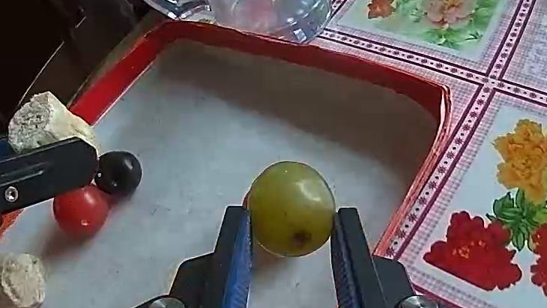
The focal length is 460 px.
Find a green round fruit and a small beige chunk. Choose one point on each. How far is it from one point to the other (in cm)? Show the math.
Green round fruit: at (290, 199), depth ~ 12.0 cm
Small beige chunk: at (11, 284), depth ~ 19.0 cm
Gap across the image ~ 15.5 cm
Depth gap = 19.0 - 12.0 = 7.0 cm
Straight-line distance = sqrt(gap across the image**2 + depth gap**2) = sqrt(15.5**2 + 7.0**2) = 17.0 cm
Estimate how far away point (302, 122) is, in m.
0.247
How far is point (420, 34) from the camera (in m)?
0.274
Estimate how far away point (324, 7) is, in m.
0.301
